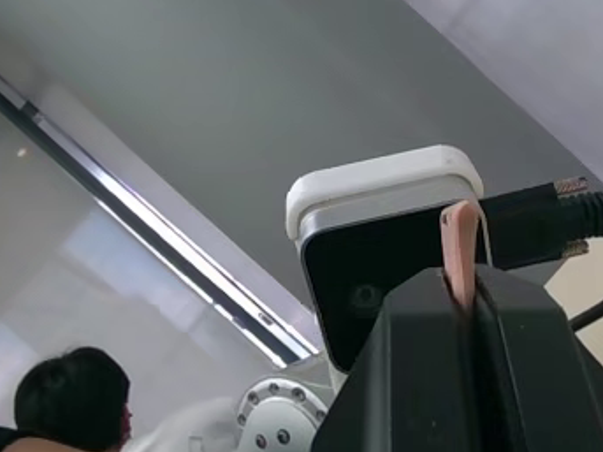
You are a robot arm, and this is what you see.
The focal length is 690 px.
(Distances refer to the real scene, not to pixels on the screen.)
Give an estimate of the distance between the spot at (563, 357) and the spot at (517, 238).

102 mm

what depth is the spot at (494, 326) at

72 mm

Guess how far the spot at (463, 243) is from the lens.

87 mm

